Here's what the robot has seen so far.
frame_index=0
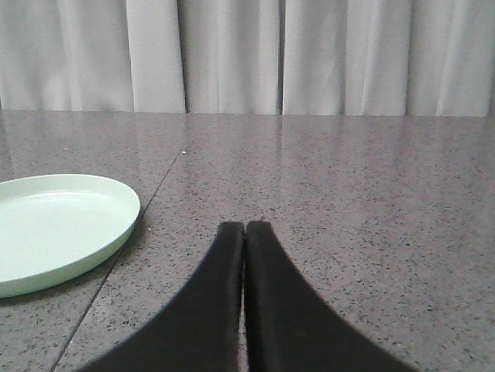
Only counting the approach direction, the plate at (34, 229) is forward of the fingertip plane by 228 mm.
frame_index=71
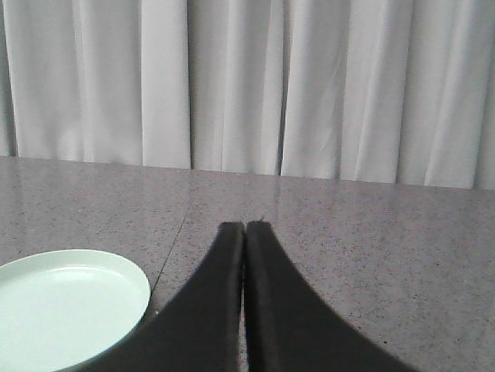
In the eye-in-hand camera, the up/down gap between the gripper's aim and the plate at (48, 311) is 235 mm down.
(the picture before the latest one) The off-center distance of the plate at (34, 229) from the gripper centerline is 176 mm left.
